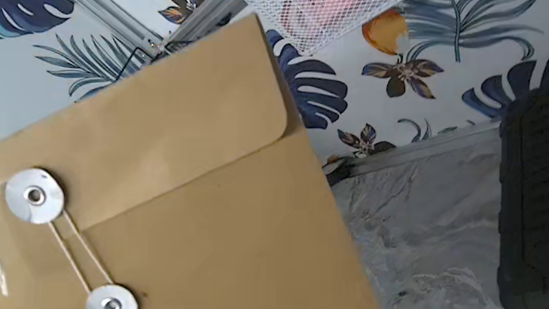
**Question:** Give me the width of the round disc located at (35, 195), please.
**Answer:** ~25 millimetres.

**Question:** what is distance of the round disc located at (35, 195) to the camera
**Answer:** ~217 millimetres.

